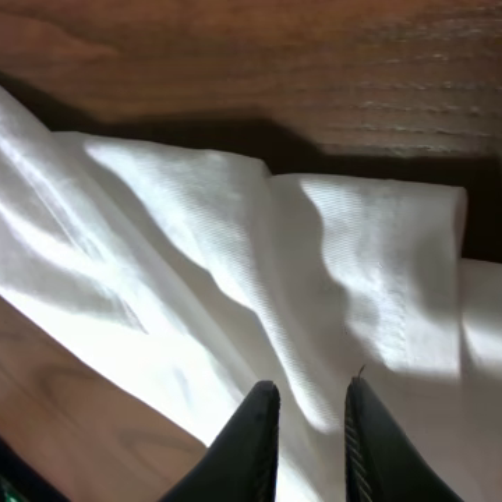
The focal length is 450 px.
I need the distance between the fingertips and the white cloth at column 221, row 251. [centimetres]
6.0
